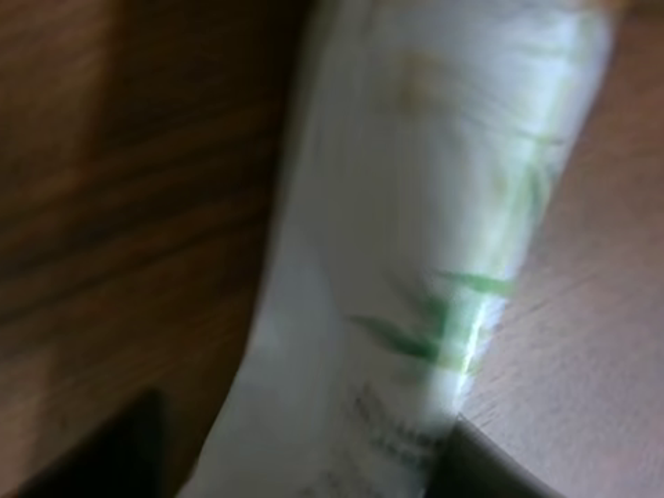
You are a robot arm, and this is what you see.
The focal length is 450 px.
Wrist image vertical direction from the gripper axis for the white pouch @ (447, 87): Up
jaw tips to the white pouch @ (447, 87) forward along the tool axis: 6 centimeters
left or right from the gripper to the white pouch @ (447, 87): Right
